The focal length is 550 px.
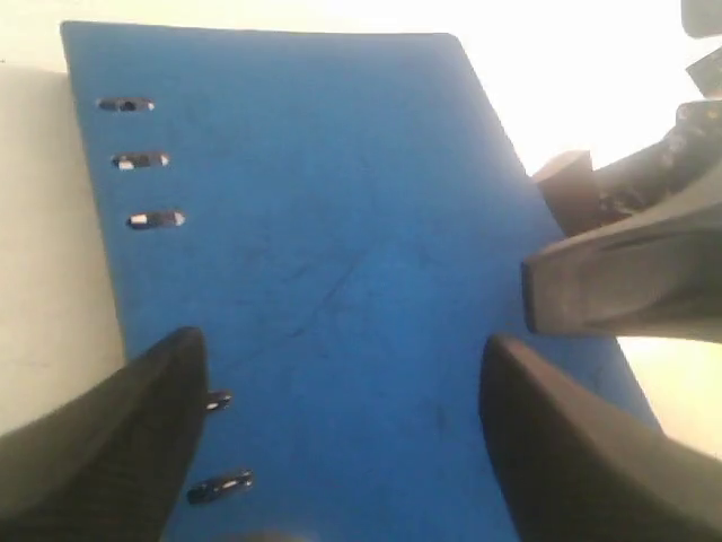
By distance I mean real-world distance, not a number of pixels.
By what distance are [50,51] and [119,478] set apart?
0.594 feet

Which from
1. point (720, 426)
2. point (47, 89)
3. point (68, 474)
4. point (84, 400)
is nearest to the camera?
point (68, 474)

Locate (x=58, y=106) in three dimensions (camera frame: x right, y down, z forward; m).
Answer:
(-0.104, -0.048, 0.193)

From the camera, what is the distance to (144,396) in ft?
0.281

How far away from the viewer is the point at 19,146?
0.178 meters

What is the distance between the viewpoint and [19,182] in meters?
0.172

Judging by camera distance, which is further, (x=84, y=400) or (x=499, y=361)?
(x=499, y=361)

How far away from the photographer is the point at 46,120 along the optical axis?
18.8 centimetres

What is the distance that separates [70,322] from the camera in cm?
16.1

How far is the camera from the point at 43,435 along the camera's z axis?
7.2 centimetres

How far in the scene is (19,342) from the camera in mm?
150

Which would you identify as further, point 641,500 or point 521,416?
point 521,416

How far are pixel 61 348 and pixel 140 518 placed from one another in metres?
0.087

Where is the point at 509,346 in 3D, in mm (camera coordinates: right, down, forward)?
(30, 20, 113)

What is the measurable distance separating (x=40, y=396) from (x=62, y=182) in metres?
0.070

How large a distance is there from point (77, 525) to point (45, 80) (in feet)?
0.581

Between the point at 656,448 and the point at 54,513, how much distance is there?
0.243ft

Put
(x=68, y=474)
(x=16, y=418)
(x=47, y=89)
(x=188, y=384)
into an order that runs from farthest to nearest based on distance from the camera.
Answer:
(x=47, y=89) > (x=16, y=418) > (x=188, y=384) > (x=68, y=474)

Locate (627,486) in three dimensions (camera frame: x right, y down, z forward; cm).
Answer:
(3.2, 2.8, 6.6)

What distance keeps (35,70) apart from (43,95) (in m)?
0.011

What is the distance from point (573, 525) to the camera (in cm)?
8.0

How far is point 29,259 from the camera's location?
16.2 centimetres

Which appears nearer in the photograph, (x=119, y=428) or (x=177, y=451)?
(x=119, y=428)
